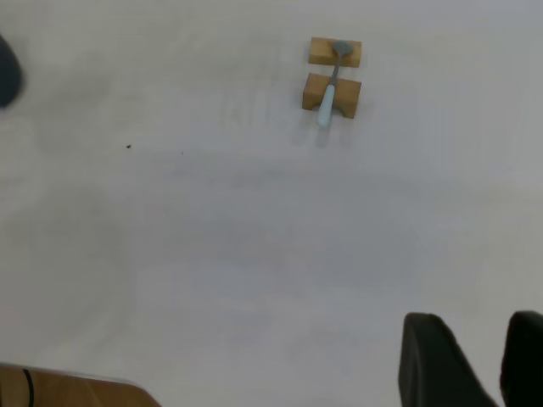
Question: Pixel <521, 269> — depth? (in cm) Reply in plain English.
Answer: From where the picture was taken, pixel <521, 269> is about 49.8 cm away.

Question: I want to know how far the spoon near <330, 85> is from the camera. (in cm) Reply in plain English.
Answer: The range from the camera to the spoon near <330, 85> is 55.4 cm.

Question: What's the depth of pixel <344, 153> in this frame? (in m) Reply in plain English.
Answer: Seen from the camera, pixel <344, 153> lies at a depth of 0.560 m.

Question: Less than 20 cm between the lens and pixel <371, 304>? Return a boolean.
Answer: False

